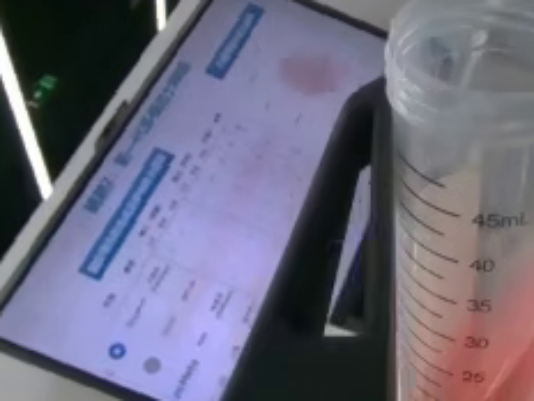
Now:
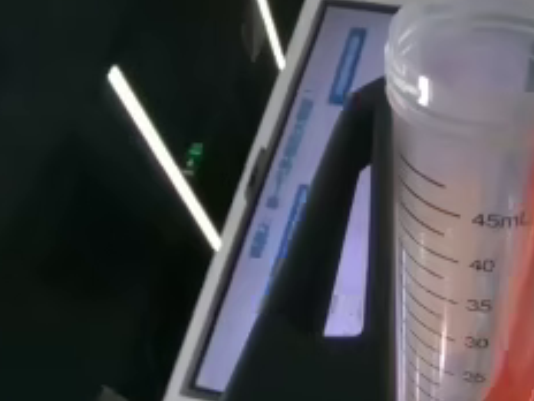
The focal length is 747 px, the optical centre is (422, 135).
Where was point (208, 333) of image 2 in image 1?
[17, 280]
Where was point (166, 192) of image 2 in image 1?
[2, 121]
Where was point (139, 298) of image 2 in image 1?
out of view
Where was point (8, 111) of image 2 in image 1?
out of view
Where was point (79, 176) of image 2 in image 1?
out of view
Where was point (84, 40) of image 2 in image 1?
out of view
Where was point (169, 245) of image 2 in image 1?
out of view
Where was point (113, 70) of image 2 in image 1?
out of view
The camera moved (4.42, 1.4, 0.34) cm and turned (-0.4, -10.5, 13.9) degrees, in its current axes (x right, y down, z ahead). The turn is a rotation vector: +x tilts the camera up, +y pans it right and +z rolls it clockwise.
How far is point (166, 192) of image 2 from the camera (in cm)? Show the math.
Same point in image 1: (2, 121)
Lens distortion: small
With the camera's turn undone = (2, 121) rotated by (0.4, 10.5, -13.9) degrees = (173, 195)
Shift in x = 173 − 166 = 7 px, too small to triangulate
Depth ≈ 564.9 cm
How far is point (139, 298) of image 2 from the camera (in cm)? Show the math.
Same point in image 1: out of view, so can't triangulate
Depth ≈ 543.4 cm
